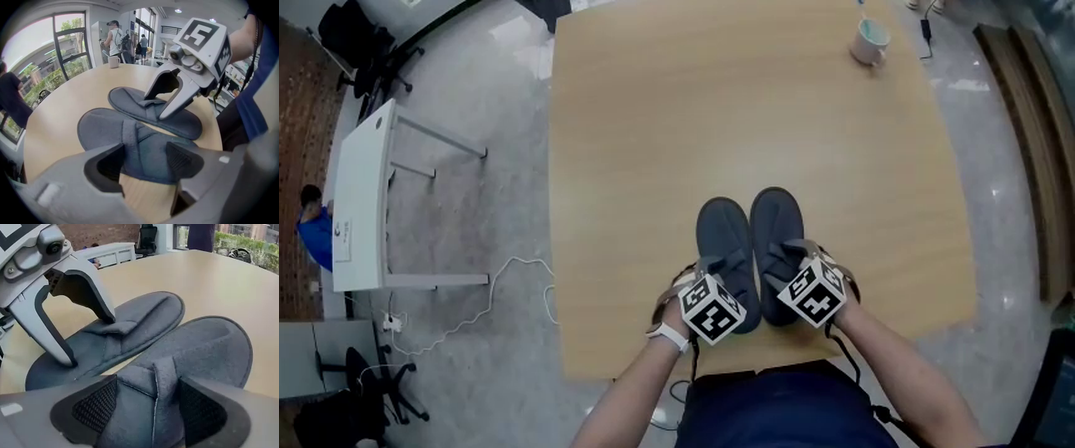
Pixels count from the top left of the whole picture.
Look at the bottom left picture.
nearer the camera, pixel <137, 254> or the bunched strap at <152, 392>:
bunched strap at <152, 392>
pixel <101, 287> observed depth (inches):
5.5
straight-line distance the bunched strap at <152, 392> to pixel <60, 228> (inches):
133.9
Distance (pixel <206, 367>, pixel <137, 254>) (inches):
134.6
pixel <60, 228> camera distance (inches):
65.9
